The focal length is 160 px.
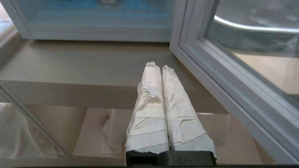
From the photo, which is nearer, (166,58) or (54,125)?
(166,58)

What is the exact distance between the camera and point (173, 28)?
316 mm

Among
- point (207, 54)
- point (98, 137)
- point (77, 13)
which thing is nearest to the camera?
point (207, 54)

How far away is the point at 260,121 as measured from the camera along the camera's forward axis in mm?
221

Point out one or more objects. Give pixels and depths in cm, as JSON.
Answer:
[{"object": "door", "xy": [226, 74], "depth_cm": 25.6}]

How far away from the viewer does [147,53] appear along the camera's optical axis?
1.258ft

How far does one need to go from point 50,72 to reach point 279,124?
392mm

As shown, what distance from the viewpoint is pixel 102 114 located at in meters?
0.817

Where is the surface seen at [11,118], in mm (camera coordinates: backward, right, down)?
(-636, -546, 137)

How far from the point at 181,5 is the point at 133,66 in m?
0.150

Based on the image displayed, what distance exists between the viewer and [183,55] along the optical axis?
31.9 cm

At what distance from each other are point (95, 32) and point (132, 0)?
0.151m

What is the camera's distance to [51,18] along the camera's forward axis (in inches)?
14.52

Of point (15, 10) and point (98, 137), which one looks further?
point (98, 137)

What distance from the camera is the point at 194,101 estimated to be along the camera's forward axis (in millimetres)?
352

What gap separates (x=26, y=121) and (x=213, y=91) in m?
0.698

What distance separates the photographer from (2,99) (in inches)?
14.98

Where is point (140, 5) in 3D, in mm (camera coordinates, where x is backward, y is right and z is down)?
(-422, -24, -204)
